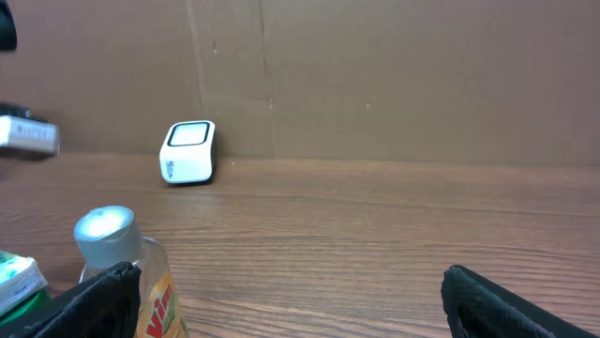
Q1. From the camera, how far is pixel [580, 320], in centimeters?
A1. Approx. 28.0 cm.

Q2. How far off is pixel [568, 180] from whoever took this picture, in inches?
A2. Approx. 20.2 in.

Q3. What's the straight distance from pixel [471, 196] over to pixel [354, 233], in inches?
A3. Approx. 8.5 in.

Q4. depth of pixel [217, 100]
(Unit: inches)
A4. Approx. 24.8 in.

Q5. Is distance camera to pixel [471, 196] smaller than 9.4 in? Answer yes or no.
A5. No.

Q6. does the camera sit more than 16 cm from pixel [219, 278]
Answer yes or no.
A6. Yes.

